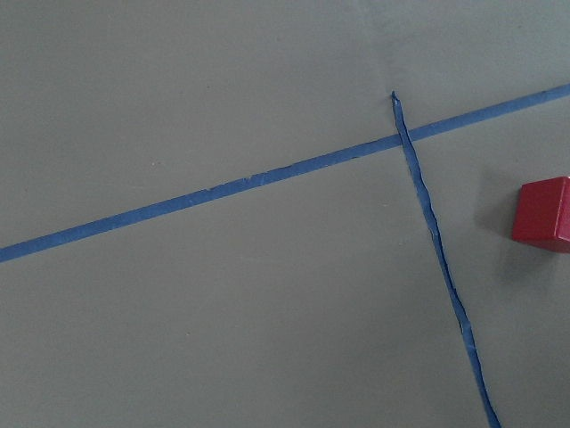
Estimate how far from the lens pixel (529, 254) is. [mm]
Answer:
355 millimeters.
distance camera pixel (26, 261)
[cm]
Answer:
30.5 centimeters.
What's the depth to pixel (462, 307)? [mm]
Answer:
344 millimeters.
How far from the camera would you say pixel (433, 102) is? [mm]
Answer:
352 millimeters.
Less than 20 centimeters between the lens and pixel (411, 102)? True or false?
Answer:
False.
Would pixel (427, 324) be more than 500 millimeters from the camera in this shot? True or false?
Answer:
False.
